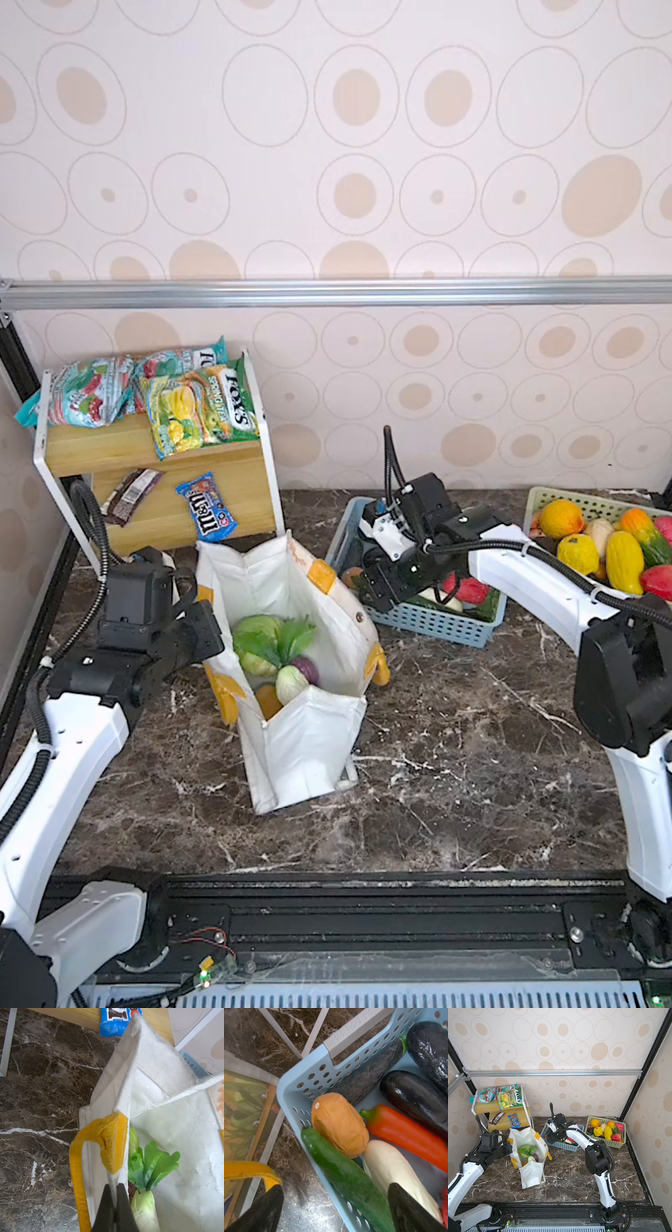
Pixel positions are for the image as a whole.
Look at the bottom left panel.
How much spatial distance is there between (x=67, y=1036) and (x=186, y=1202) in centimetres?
44.5

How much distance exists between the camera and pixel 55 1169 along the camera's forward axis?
0.808 ft

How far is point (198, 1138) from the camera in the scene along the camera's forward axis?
198 mm

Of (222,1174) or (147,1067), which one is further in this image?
(222,1174)

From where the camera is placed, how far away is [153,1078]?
15.0 centimetres

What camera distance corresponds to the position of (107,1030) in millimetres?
161

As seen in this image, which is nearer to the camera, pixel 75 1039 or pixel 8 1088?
pixel 8 1088

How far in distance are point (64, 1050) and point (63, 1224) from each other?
35.3cm

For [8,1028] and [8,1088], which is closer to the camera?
[8,1088]

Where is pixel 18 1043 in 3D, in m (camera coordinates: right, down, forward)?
(-0.205, -0.158, 0.277)

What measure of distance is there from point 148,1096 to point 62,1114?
0.613ft

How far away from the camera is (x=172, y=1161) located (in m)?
0.220

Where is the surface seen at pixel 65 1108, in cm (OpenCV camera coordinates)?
(-10.4, -2.4, 28.1)

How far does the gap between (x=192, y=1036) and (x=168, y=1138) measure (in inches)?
6.12

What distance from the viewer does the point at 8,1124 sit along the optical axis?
0.236 meters

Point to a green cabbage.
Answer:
[153,1163]

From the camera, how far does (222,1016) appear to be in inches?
14.98

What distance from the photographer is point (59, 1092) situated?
28.5 cm
